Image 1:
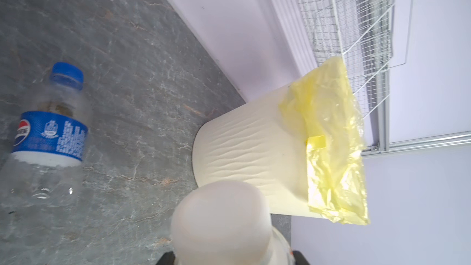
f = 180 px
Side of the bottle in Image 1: left.
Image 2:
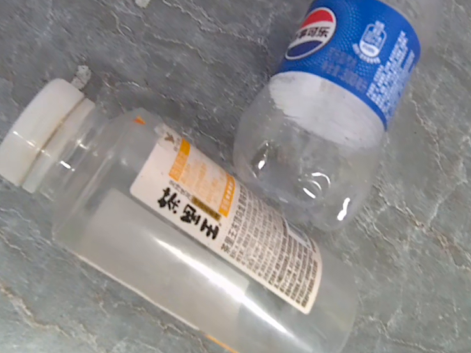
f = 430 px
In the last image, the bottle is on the left.
